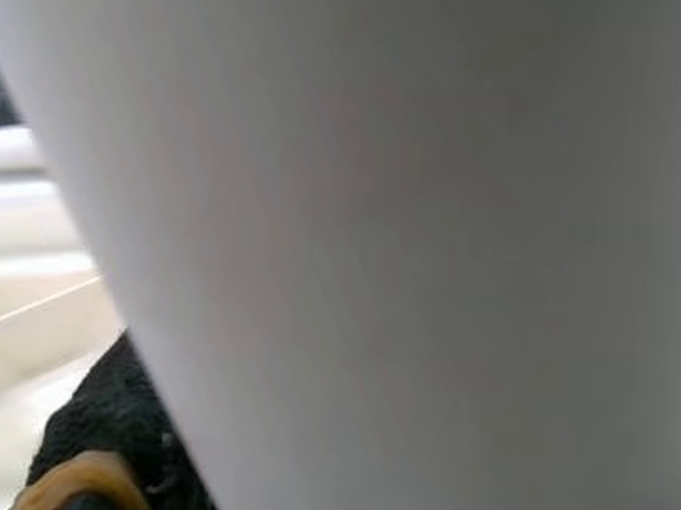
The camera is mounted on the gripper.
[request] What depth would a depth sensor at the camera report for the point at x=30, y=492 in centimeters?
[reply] 6.3 cm
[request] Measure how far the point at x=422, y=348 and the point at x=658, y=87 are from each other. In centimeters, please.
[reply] 2.5 cm
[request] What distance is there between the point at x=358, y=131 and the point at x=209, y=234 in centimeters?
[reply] 1.5 cm
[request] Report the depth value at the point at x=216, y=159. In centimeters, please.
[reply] 4.8 cm
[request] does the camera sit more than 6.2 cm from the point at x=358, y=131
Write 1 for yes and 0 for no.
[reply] 0
